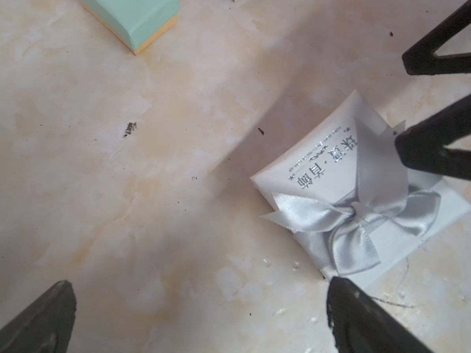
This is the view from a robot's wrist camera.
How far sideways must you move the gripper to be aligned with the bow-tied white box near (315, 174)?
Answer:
The side offset from the fingertips to the bow-tied white box near (315, 174) works out to 6.1 centimeters to the right.
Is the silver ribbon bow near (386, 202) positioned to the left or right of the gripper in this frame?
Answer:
The side of the gripper that the silver ribbon bow near (386, 202) is on is the right.
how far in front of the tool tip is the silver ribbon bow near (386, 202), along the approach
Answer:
Ignoring sideways offset, the silver ribbon bow near (386, 202) is ahead of the fingertips along the tool axis by 3.9 centimeters.
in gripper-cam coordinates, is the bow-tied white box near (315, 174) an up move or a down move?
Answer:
In the gripper's camera frame, the direction toward the bow-tied white box near (315, 174) is up.
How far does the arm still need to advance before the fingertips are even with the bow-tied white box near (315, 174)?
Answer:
Measured along the approach axis, the fingertips are short of the bow-tied white box near (315, 174) by 5.5 centimeters.
